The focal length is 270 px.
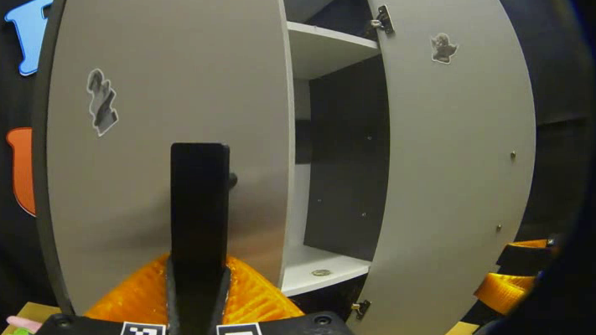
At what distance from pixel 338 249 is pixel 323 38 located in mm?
433

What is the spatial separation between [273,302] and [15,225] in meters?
0.772

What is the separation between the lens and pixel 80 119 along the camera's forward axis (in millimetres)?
160

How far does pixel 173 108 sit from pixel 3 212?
718 millimetres

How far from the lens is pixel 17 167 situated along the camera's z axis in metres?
0.396

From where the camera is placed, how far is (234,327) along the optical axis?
72 mm

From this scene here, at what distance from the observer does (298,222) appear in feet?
2.088

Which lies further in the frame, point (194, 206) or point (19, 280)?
point (19, 280)

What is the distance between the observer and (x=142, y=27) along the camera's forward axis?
0.150 m

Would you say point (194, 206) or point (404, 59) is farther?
point (404, 59)

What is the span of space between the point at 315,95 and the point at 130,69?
0.469 metres

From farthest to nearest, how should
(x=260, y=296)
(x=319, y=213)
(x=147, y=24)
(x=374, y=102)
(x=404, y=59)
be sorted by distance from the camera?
(x=319, y=213) > (x=374, y=102) > (x=404, y=59) > (x=147, y=24) > (x=260, y=296)

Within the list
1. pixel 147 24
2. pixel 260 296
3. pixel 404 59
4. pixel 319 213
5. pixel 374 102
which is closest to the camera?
pixel 260 296

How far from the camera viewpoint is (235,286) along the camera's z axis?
108 mm

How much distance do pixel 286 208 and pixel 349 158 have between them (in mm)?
362

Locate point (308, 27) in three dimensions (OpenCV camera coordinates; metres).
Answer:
(0.025, -0.182, 0.279)

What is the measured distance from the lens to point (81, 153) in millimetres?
163

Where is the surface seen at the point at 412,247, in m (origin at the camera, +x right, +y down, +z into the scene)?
(0.178, 0.131, 0.354)

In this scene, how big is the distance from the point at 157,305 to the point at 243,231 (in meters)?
0.083

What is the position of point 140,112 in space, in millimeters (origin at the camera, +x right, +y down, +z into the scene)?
(-107, -43, 158)

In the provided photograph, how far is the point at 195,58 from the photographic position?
5.98 inches

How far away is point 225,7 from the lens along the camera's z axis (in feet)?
0.480

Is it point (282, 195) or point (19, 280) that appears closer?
point (282, 195)
